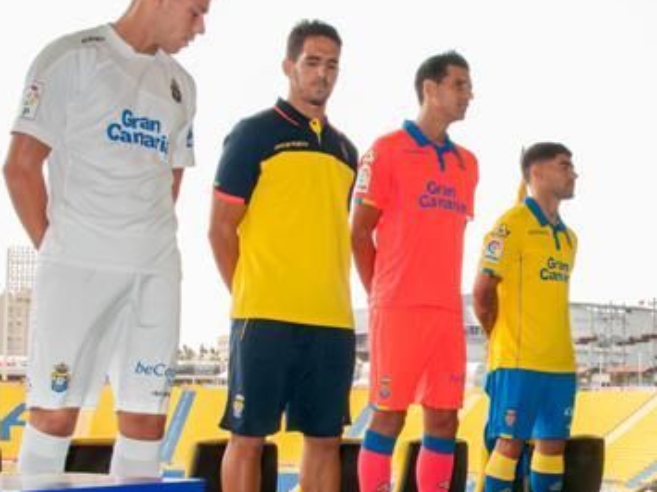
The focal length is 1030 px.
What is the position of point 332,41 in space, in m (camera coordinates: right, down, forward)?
(0.02, -0.58, 3.04)

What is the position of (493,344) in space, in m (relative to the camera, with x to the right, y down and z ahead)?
(0.60, 0.36, 3.74)

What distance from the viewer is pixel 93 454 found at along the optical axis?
3.90 m

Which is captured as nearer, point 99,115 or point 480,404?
point 99,115

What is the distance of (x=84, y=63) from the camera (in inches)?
95.5

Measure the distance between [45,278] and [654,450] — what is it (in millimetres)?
25364

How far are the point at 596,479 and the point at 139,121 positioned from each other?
392 centimetres

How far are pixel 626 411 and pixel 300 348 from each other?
1110 inches

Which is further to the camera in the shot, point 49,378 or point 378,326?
point 378,326

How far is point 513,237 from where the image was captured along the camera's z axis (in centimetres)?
371

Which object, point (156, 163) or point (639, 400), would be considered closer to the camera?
point (156, 163)

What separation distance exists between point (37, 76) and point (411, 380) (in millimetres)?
1427

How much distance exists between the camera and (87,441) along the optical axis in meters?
3.86

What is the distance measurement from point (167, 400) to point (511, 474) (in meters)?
1.58

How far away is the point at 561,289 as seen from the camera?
3.74 metres

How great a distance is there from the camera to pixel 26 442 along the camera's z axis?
7.68 feet

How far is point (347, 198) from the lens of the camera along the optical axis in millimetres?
2976

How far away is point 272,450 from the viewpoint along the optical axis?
380 centimetres

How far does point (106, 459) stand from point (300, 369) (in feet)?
4.72

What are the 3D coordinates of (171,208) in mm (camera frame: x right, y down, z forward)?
(-360, -84, 2502)

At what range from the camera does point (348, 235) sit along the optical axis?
2.97 metres

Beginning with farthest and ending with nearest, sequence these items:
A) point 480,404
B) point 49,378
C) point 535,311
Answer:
point 480,404 → point 535,311 → point 49,378

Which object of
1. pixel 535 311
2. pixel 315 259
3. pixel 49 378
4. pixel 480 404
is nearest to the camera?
pixel 49 378
